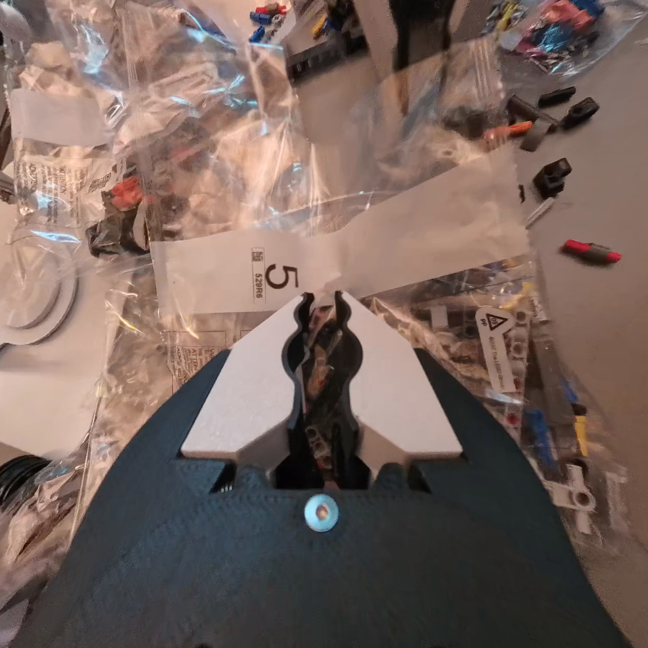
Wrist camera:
1. Report the depth value at the grey table @ (596, 333). (Unit: m)
about 0.136 metres
2. Quick one: depth of pixel (101, 232)? (Unit: m)
about 0.182 metres
3. Find the depth of pixel (301, 228). (Unit: m)
about 0.173 metres
4. In terms of distance from the camera, does pixel (92, 366) exceed pixel (240, 403)? (yes/no)
yes
5. Estimate the real-world distance between pixel (101, 232) and the grey table @ (596, 333). (Unit: m)
about 0.296 metres
6. hey which is further back, pixel (408, 74) or pixel (115, 133)
pixel (115, 133)
7. Distance of pixel (523, 134) from camera < 0.07 metres? (yes/no)
no
